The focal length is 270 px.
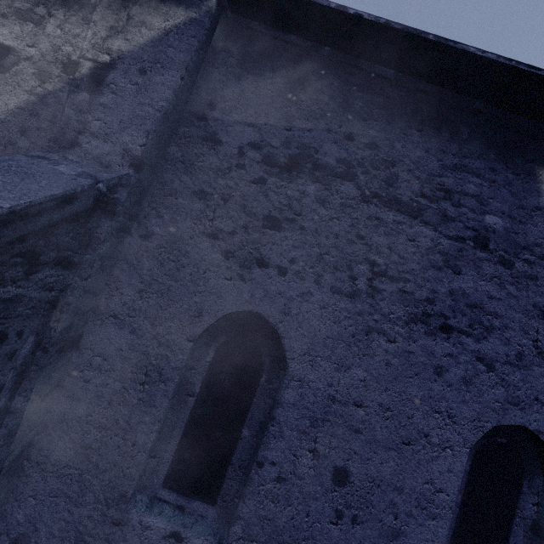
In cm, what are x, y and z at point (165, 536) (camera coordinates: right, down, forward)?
(-99, 246, 253)

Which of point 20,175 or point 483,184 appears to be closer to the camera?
point 20,175

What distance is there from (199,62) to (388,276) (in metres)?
3.08

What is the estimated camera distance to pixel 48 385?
2547mm

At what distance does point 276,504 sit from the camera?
257 centimetres

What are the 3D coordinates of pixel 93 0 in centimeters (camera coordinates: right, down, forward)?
(-184, -280, 281)

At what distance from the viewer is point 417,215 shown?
293 cm

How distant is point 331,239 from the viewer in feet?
9.48

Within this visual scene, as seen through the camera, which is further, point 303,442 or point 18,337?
point 303,442

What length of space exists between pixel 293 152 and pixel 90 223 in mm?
2127

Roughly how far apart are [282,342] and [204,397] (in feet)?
3.37

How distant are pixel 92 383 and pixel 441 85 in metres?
4.91

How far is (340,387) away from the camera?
271cm

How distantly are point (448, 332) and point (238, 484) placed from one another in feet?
8.69

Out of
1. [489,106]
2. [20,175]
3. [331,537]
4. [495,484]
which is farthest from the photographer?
[489,106]

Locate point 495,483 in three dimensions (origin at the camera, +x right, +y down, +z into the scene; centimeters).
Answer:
(231, 218, 281)

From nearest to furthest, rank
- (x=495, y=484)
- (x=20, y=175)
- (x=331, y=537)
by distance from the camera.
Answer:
(x=20, y=175)
(x=331, y=537)
(x=495, y=484)

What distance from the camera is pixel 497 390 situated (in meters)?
2.72

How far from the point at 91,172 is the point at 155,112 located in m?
0.86

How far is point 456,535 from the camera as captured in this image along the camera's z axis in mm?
2748

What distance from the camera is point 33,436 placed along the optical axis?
2619 millimetres

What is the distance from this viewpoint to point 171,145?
2.99 m
